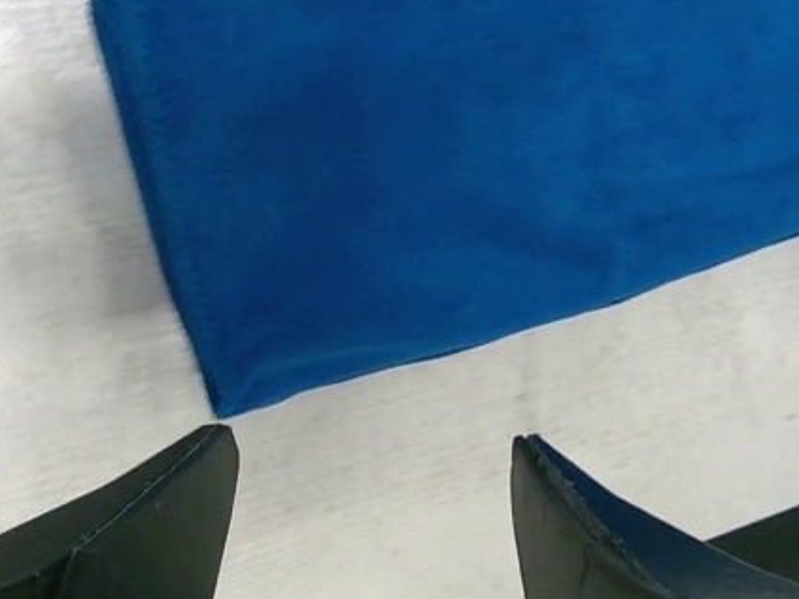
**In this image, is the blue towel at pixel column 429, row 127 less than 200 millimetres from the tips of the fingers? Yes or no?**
yes

